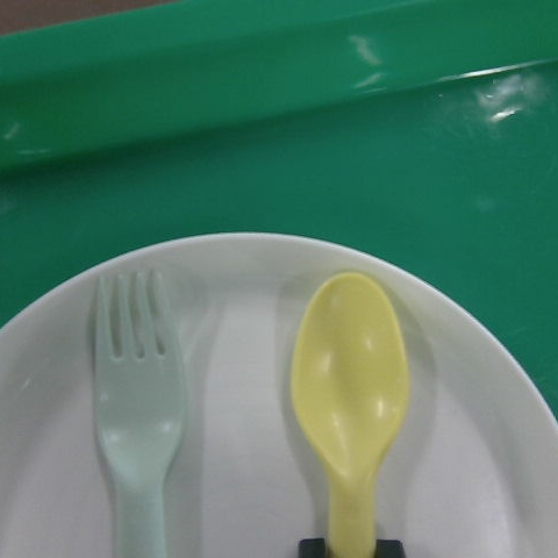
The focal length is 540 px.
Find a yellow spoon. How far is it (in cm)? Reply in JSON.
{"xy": [350, 383], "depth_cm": 15.3}
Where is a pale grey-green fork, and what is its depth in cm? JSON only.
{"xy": [138, 395], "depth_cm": 15.4}
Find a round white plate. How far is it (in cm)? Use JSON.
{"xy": [243, 499], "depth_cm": 15.7}
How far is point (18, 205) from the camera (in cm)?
17.1
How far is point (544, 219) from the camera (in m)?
0.176
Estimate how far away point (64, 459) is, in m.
0.157
